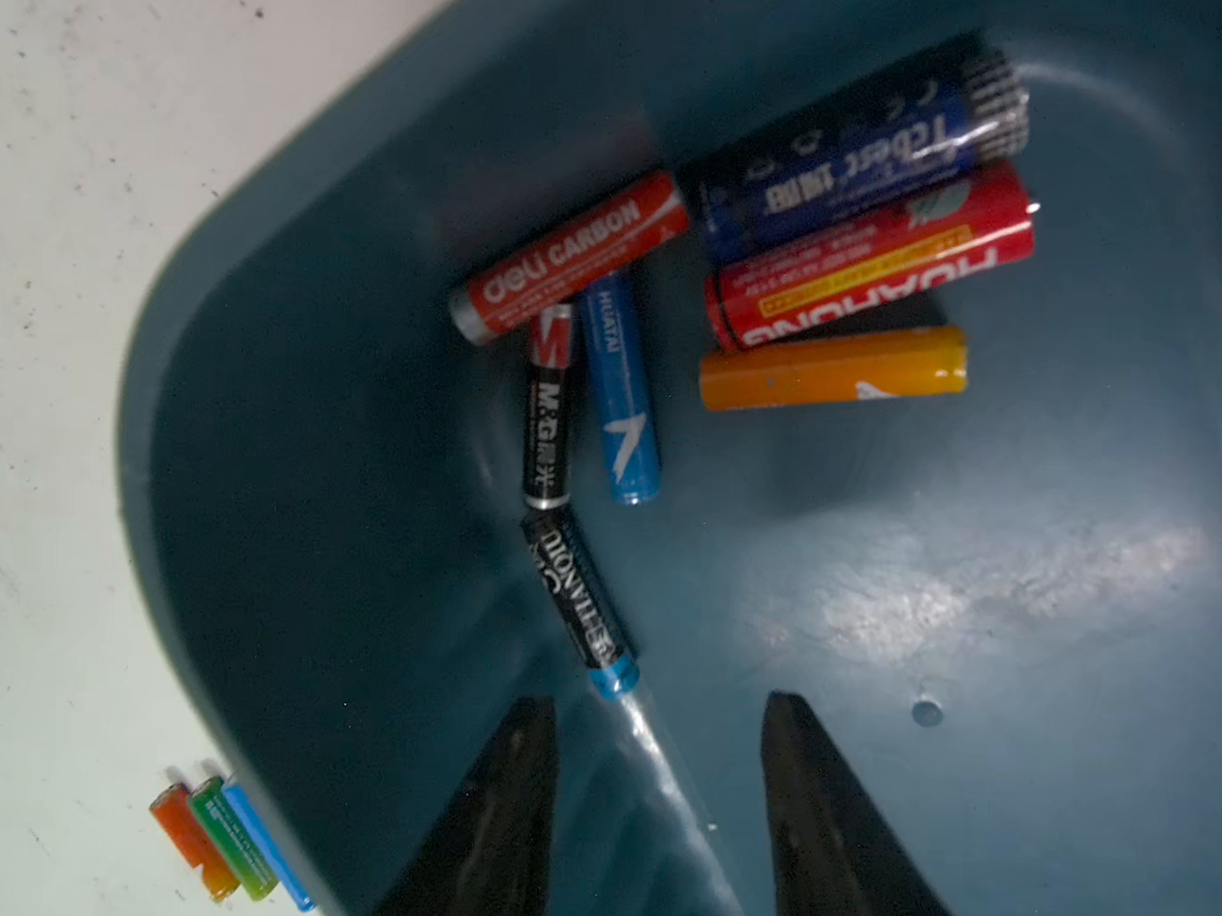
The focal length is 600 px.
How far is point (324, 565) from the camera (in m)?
0.097
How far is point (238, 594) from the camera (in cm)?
8.5
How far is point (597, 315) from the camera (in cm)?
10.8
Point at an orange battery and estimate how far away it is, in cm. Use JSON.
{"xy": [890, 363], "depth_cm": 9.6}
